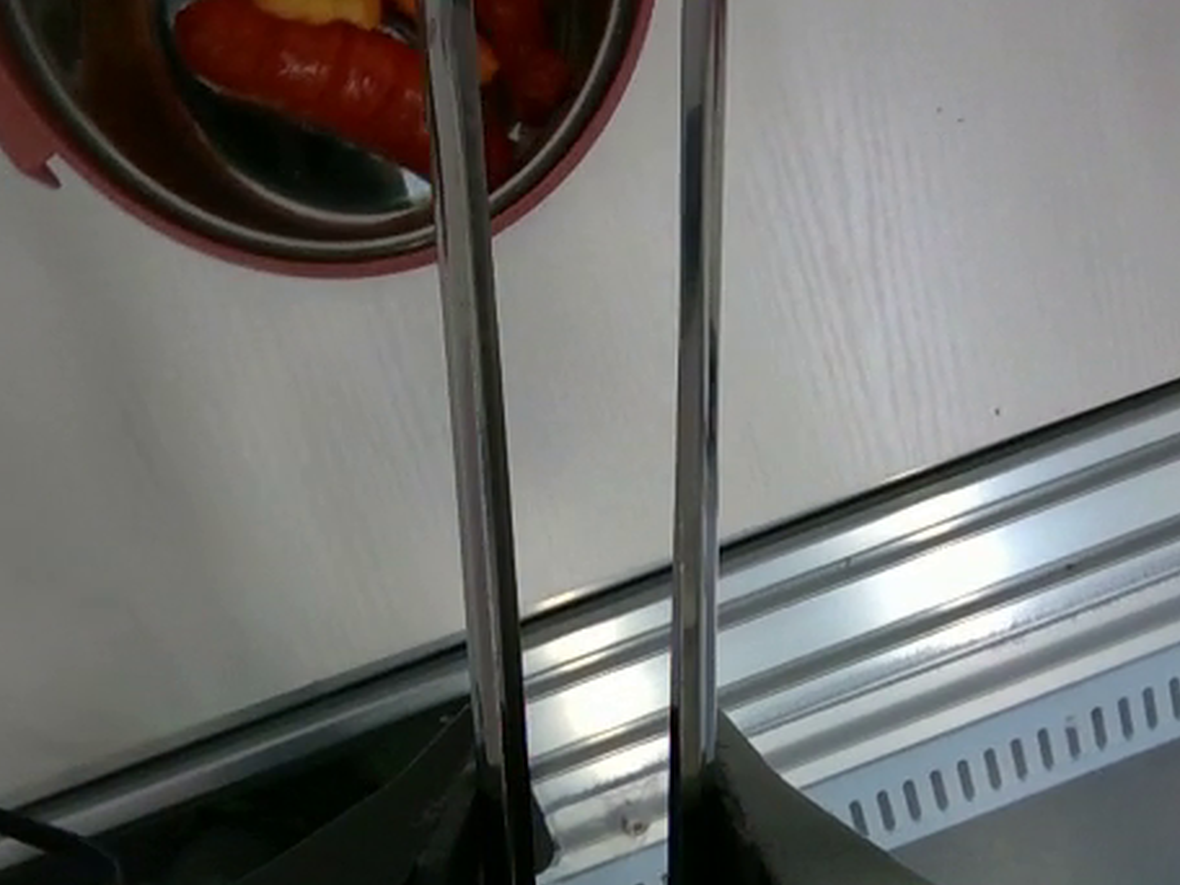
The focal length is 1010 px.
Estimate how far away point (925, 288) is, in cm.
33.2
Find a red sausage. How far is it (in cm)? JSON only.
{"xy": [348, 81], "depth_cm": 26.3}
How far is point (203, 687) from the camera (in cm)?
33.8
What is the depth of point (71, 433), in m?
0.310
